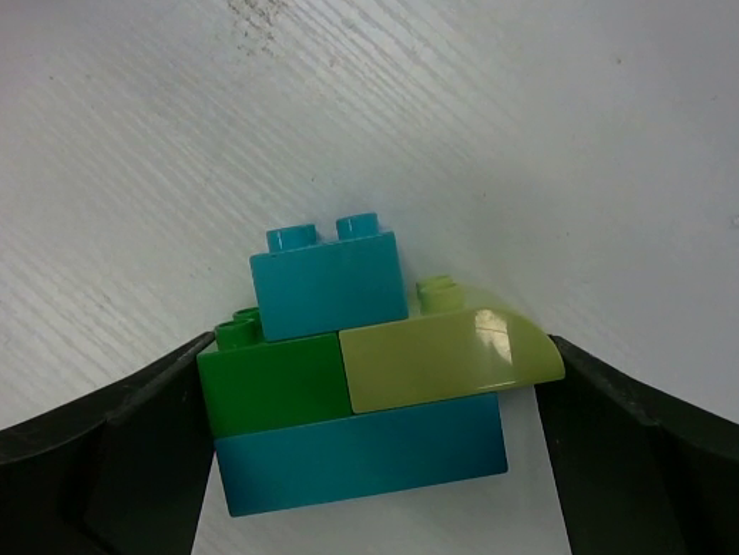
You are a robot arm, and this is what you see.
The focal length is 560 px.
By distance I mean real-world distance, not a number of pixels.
Query: What's the as-the-crow-flies distance from the point at x=49, y=84 to the point at x=227, y=24?
Result: 4.9 centimetres
Query: Report the depth value at the point at x=497, y=111.
Result: I'd say 14.5 centimetres.
Query: Find the distance between the point at x=497, y=111 and the point at x=422, y=409.
Result: 7.9 centimetres
Query: Out of the point at x=118, y=78 and the point at x=422, y=409, which is closer in?
Result: the point at x=422, y=409
Query: Quick one: depth of the point at x=679, y=154?
Result: I'd say 14.6 centimetres.
Query: Is the point at x=137, y=178 more than 10 centimetres from where the picture was taken? (yes/no)
Result: yes
